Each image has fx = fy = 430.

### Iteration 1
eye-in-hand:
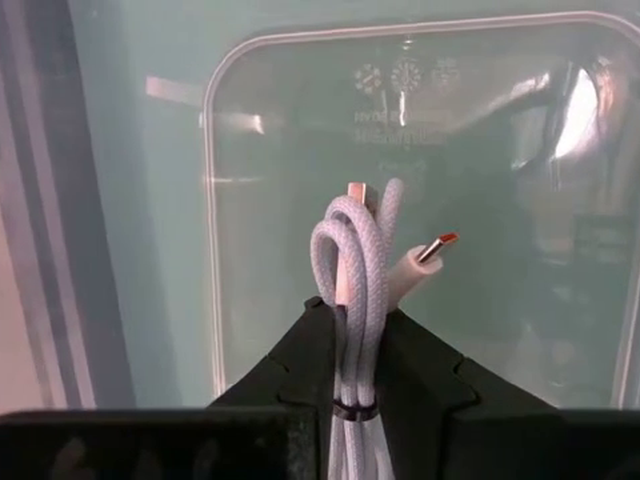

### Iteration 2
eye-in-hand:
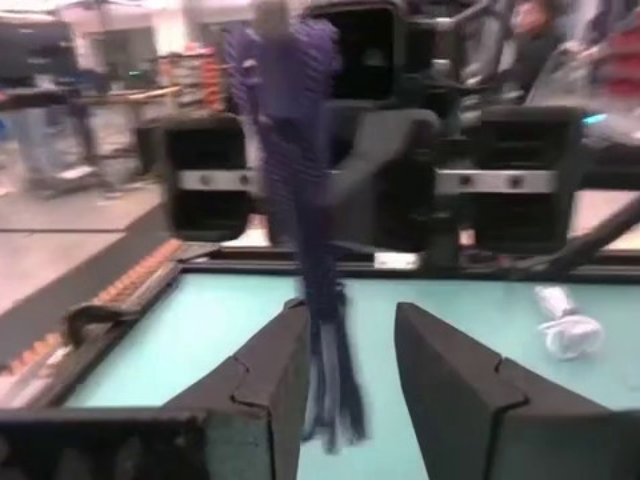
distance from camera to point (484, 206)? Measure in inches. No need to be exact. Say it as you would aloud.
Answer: Eight inches
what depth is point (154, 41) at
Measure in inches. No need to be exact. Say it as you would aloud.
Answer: One hundred seventy-seven inches
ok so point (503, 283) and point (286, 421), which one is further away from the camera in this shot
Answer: Point (503, 283)
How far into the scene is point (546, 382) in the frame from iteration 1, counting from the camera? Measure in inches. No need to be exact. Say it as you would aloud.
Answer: Five inches
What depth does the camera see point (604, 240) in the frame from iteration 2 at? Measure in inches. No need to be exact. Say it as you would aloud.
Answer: Twenty-three inches
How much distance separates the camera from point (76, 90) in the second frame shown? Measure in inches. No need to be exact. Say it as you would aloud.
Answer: One hundred sixty-five inches
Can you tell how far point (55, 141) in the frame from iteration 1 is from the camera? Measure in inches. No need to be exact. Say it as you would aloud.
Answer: Six inches
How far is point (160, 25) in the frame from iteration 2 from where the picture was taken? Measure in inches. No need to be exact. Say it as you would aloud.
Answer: One hundred seventy-seven inches
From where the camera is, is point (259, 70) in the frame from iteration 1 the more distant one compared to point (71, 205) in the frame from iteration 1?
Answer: Nope
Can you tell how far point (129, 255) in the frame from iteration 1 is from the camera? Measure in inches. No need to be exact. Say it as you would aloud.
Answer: Six inches
